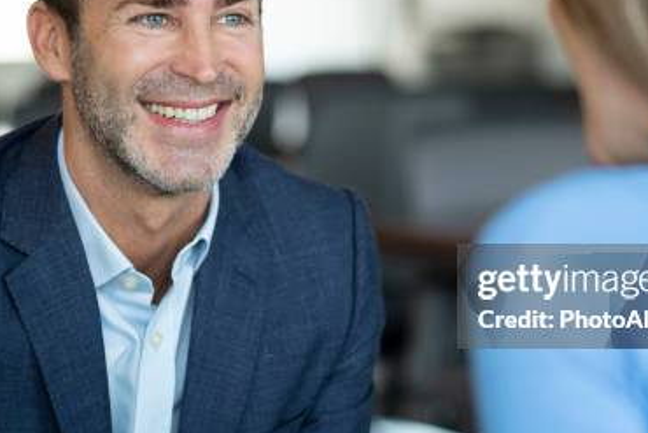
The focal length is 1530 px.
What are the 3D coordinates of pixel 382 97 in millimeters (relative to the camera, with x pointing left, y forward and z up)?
(-152, 3942, 308)

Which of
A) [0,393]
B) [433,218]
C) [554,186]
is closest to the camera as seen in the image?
[554,186]

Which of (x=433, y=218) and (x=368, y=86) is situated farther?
(x=368, y=86)

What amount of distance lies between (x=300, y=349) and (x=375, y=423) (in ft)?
8.98

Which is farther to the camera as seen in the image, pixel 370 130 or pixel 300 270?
pixel 370 130

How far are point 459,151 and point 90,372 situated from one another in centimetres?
217

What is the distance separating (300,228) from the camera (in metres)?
1.57

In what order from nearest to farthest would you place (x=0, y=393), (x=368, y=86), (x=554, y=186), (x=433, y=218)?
(x=554, y=186), (x=0, y=393), (x=433, y=218), (x=368, y=86)

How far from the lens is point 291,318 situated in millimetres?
1535

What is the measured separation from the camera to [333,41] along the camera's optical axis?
27.1 ft

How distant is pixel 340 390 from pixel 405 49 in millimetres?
6865

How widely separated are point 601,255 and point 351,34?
746 centimetres

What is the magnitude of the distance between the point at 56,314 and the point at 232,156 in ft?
0.72

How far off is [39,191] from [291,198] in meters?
0.27

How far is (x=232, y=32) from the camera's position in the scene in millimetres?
1385

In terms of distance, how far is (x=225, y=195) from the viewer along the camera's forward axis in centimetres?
155

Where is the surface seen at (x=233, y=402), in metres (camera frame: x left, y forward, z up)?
(0.09, 1.46, -0.18)

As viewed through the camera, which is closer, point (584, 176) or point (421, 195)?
point (584, 176)

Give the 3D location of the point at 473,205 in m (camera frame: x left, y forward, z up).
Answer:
(-0.34, 3.51, 0.02)

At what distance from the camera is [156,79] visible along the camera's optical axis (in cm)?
139

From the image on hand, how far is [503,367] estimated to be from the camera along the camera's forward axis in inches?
33.8

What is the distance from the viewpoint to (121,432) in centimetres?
145

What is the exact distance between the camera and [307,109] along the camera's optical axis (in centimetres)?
409
